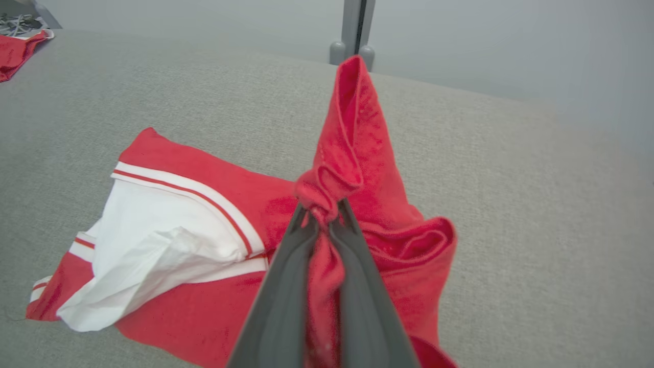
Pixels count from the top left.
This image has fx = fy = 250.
pixel (270, 232) depth from viewpoint: 194 millimetres
pixel (177, 245) distance from lens: 173 millimetres
larger camera distance pixel (160, 205) or pixel (578, 139): pixel (578, 139)
pixel (123, 274) camera depth: 171 millimetres
camera range to pixel (210, 199): 199 millimetres
